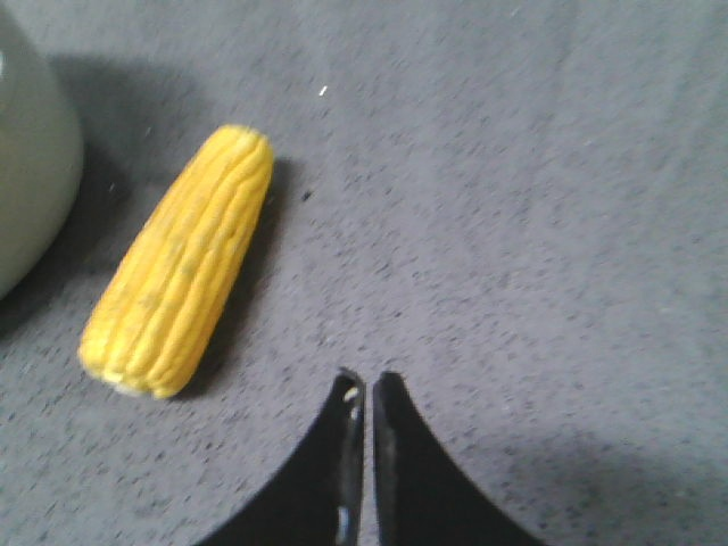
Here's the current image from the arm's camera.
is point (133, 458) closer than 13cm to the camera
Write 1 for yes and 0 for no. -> 0
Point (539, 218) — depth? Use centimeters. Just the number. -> 31.1
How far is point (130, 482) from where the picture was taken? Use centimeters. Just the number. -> 24.4
